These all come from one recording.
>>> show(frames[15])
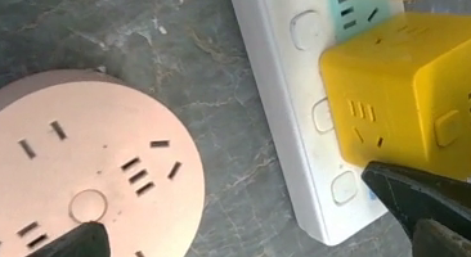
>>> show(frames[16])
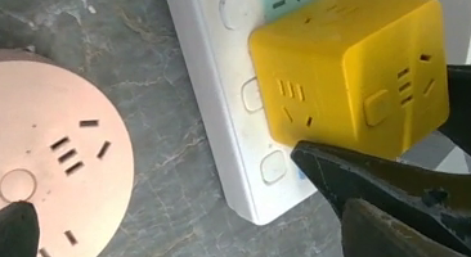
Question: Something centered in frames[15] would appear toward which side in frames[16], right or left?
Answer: Left.

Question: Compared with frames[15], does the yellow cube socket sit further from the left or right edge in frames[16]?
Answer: Right.

